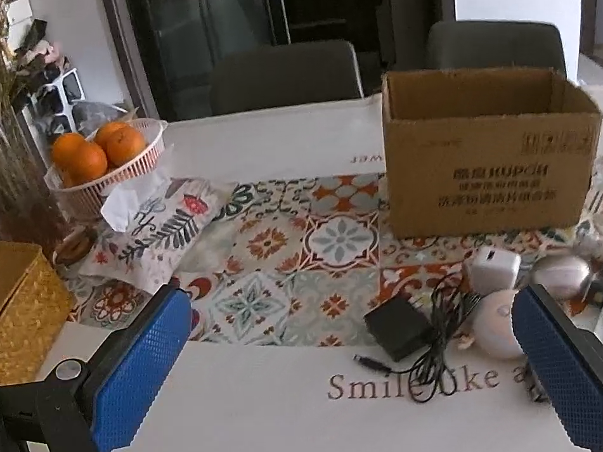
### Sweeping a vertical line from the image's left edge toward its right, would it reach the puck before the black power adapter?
no

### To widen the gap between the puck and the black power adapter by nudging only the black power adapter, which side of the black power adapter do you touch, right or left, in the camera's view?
right

